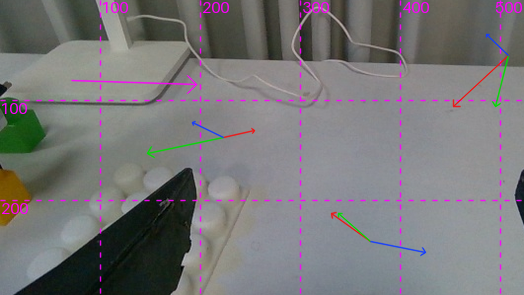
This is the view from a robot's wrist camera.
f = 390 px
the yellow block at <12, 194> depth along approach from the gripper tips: 17.8 centimeters
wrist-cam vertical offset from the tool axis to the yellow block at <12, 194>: 18.5 centimeters down
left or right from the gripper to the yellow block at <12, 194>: left
